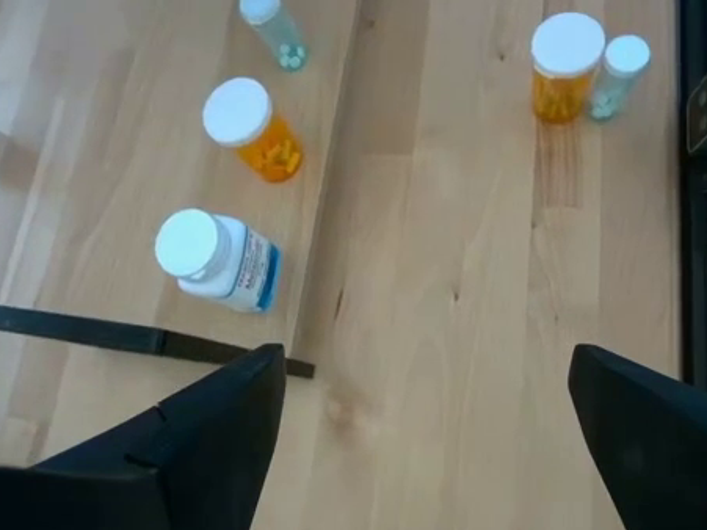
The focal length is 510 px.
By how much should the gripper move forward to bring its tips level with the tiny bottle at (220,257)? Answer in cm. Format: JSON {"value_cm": 18}
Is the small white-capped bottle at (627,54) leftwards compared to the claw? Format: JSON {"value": false}
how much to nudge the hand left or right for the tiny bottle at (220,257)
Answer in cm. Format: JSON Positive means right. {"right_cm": -10}
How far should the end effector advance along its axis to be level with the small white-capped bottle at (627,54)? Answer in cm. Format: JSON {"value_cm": 25}
